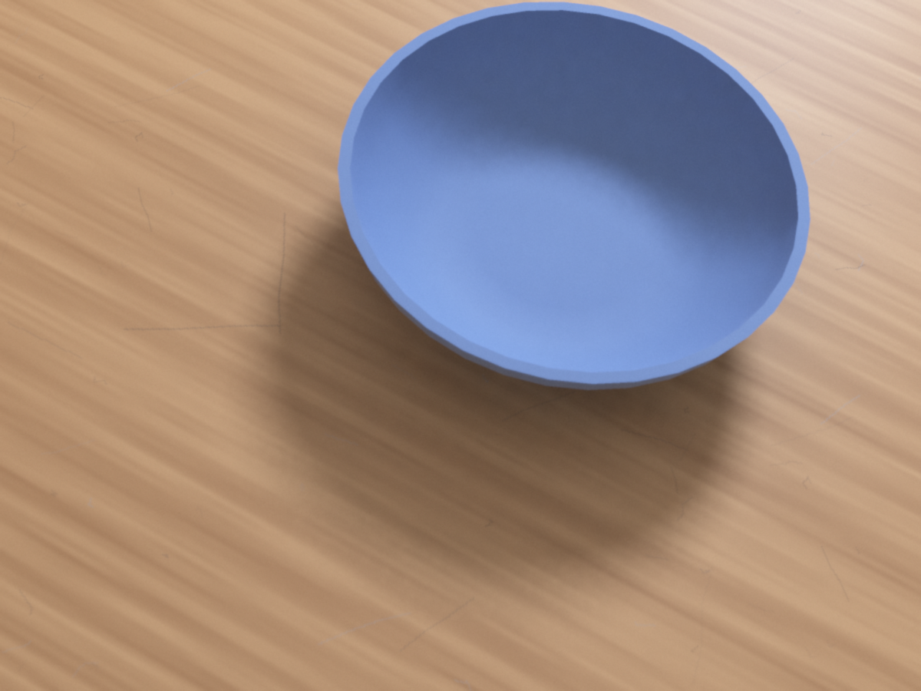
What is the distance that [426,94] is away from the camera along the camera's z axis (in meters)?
0.40

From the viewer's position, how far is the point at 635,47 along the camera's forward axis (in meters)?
0.41

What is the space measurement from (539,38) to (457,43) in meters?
0.02

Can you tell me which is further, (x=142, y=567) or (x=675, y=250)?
(x=675, y=250)

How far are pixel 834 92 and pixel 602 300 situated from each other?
4.18 inches

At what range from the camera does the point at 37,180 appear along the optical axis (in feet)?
1.30

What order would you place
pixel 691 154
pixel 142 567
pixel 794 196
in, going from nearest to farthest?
pixel 142 567, pixel 794 196, pixel 691 154

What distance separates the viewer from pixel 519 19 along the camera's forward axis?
1.332 ft

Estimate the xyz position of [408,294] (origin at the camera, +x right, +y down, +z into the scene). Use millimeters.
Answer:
(-12, -12, 370)

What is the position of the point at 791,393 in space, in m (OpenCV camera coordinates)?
(0.083, 0.012, 0.385)

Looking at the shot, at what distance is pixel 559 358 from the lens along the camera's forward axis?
1.228 ft

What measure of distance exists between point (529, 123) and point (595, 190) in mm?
26

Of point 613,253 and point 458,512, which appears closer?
point 458,512

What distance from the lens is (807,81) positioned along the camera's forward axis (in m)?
0.44

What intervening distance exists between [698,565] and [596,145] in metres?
0.12

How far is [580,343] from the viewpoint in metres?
0.38

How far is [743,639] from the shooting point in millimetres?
349
